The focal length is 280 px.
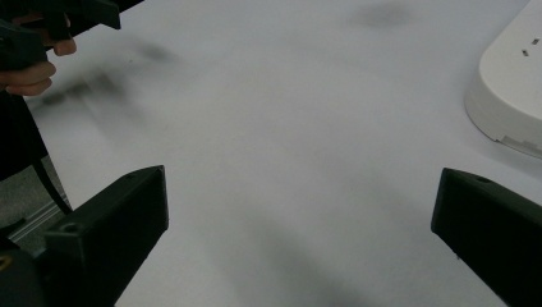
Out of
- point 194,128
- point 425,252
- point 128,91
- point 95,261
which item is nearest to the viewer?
point 95,261

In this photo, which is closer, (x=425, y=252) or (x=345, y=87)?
(x=425, y=252)

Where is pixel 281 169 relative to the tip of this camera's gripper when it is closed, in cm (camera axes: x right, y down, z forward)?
(-0.1, 0.5, 9.2)

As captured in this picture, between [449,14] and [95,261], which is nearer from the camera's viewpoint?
[95,261]

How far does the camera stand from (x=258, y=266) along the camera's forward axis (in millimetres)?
165

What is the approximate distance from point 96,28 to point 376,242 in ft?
1.84

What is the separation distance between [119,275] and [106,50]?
0.45 m

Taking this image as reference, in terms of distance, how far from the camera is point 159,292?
170 mm

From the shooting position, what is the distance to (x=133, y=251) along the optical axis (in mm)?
71

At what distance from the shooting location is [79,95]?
1.146 feet

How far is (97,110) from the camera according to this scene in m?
0.32

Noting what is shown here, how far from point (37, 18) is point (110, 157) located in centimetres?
16.1

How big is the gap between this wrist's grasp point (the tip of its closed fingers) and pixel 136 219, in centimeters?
6.0

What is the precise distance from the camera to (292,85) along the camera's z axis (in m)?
0.26

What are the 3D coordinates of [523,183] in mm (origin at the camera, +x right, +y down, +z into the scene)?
(144, 17, 157)

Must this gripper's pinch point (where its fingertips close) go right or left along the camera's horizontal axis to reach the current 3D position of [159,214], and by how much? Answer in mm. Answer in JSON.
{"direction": "left", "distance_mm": 43}

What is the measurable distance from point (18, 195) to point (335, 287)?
149.1 centimetres

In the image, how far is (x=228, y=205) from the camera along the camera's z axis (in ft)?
0.64

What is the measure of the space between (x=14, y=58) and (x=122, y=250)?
24.4cm

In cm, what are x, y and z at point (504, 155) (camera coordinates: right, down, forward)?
(14.4, 0.1, 16.9)

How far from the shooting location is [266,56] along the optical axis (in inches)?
11.83

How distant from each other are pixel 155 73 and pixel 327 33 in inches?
8.18

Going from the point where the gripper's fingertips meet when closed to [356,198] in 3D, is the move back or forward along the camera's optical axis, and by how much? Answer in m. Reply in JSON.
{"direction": "forward", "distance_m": 0.063}

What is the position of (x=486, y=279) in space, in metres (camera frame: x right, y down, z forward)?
(0.058, 0.034, 0.074)

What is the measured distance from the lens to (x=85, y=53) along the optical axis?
428 millimetres

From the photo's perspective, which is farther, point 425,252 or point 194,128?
point 194,128

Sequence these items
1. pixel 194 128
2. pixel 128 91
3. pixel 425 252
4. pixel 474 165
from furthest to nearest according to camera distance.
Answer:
1. pixel 128 91
2. pixel 194 128
3. pixel 474 165
4. pixel 425 252
